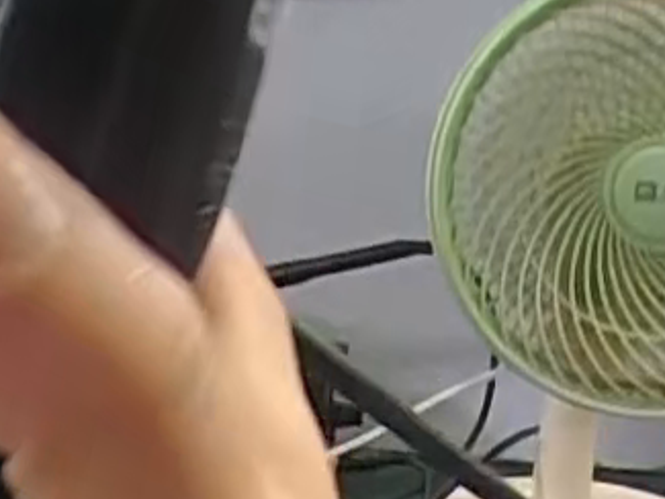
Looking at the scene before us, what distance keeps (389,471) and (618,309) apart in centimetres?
25.8

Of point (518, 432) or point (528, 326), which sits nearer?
point (528, 326)

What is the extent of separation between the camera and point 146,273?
115 mm

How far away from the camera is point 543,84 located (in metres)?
0.63

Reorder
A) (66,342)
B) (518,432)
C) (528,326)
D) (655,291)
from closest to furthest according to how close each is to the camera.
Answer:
(66,342) < (655,291) < (528,326) < (518,432)

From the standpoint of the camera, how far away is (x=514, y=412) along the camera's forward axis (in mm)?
771

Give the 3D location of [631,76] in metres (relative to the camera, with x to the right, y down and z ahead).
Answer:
(0.153, -0.089, 0.637)

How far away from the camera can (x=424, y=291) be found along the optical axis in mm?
853

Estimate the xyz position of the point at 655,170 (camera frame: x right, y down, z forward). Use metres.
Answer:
(0.162, -0.040, 0.624)

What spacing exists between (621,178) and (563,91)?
0.177 ft

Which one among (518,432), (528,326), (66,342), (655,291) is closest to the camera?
(66,342)

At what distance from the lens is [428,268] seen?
81.9 cm

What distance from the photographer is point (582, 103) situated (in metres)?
0.64

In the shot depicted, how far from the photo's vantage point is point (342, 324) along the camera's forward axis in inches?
35.67

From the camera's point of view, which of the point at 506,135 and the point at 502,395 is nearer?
the point at 506,135

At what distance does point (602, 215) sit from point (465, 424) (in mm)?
206

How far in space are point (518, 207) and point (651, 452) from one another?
0.34 m

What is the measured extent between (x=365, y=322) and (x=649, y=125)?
28.5cm

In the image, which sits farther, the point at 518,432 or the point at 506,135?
the point at 518,432

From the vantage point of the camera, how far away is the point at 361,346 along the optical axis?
0.93 m

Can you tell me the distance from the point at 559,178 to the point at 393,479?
0.28 metres

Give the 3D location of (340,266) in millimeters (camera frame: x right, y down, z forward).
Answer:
(5, 12, 826)

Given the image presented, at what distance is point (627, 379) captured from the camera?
2.135 feet
